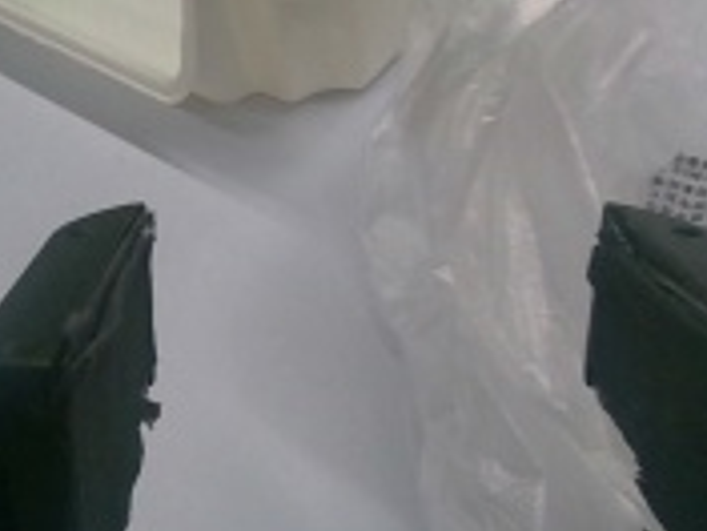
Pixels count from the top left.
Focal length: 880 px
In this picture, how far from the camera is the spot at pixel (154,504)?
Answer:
20.5 cm
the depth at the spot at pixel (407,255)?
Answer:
22.7 cm
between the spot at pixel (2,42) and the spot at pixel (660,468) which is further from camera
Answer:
the spot at pixel (2,42)
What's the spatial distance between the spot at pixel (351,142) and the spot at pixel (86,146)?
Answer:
8.6 cm
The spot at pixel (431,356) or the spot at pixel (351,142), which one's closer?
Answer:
the spot at pixel (431,356)
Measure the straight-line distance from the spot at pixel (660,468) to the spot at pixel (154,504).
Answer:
14.4 cm
